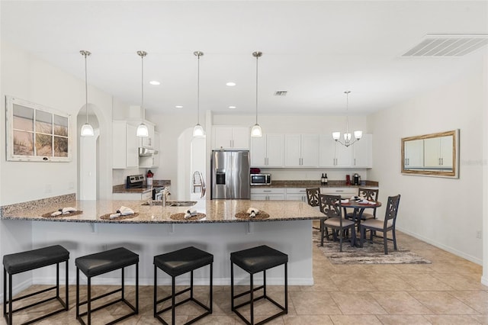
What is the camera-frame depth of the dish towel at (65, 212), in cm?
263.1
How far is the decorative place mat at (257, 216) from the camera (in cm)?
254.9
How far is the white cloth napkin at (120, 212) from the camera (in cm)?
259.0
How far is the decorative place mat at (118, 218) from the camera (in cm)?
252.1
